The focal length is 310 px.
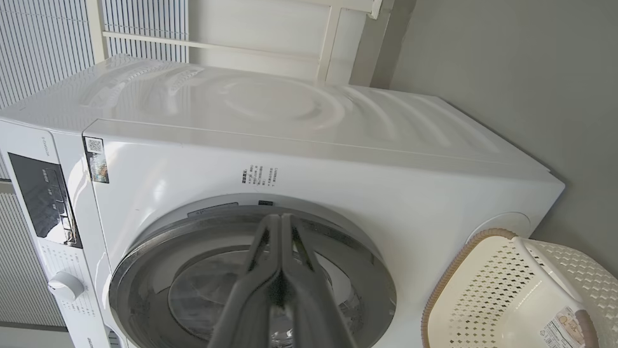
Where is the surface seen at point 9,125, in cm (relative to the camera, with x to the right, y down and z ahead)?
(-39.2, -6.5, 35.0)

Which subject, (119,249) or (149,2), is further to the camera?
(149,2)

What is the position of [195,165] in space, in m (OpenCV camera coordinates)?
(-0.151, -0.010, 0.396)

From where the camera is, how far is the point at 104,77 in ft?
1.718

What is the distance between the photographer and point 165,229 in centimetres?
39.8

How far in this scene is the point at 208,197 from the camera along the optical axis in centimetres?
42.4

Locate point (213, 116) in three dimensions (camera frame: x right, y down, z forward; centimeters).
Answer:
(-15.0, -8.8, 46.7)

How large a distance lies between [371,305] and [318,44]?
964mm

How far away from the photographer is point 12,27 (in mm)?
963

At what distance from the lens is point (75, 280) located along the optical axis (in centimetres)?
48.1

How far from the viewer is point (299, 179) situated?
42.6cm

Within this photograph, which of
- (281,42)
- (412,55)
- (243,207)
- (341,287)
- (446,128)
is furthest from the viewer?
(281,42)

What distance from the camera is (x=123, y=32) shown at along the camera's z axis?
105.8cm

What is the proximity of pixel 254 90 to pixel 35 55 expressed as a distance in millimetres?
1051

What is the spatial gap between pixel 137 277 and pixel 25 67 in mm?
1177

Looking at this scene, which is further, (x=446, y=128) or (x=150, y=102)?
(x=446, y=128)

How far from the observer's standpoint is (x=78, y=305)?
518 millimetres

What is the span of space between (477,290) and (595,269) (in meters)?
0.176

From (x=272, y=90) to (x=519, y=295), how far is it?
1.867 ft

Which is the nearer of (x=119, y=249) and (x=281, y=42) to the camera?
(x=119, y=249)

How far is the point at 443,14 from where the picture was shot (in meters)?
0.846

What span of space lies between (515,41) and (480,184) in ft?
1.107

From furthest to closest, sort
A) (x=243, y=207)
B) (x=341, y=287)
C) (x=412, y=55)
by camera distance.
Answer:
(x=412, y=55)
(x=341, y=287)
(x=243, y=207)
